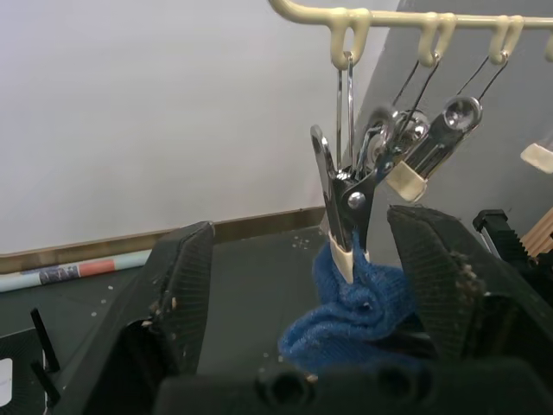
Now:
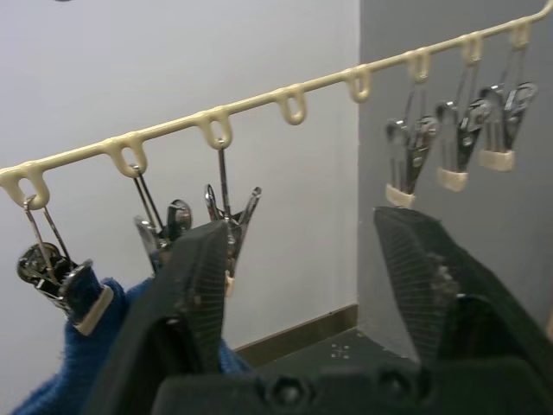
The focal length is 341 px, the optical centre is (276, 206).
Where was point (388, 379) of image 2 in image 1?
on the gripper
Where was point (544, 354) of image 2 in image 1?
on the gripper
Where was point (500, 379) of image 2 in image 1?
on the gripper
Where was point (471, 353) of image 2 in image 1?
on the gripper
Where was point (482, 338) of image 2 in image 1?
on the gripper
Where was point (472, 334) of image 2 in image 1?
on the gripper
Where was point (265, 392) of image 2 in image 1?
on the gripper
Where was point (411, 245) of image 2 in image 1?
on the gripper
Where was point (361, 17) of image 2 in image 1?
out of view
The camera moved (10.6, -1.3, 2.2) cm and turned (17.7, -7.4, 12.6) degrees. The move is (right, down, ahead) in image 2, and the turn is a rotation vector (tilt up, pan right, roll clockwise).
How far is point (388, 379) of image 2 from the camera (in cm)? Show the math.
In image 1: it moves with the camera, so can't triangulate
Estimated depth ≈ 5.5 cm
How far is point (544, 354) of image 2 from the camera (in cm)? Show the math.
In image 1: it moves with the camera, so can't triangulate
Estimated depth ≈ 5.9 cm
